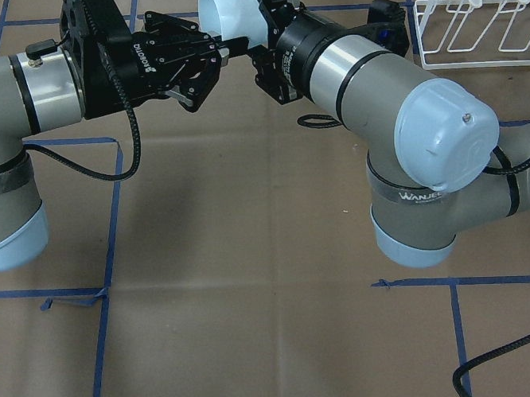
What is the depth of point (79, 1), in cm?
46.8
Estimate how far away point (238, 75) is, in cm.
93.5
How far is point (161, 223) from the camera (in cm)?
83.4
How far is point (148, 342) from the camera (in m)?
0.768
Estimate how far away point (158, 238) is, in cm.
82.7
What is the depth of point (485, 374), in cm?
72.3
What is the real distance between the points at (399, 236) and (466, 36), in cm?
56.3
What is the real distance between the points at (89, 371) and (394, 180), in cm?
53.2
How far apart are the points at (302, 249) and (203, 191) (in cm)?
17.4
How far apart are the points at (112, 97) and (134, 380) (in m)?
0.429
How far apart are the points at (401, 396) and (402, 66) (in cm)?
48.5
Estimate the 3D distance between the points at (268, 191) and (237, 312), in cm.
18.3
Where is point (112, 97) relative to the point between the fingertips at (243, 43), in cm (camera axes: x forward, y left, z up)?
-8.7, 11.8, -6.6
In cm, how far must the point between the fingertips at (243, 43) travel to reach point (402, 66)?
21.4
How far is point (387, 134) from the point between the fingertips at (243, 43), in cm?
23.7
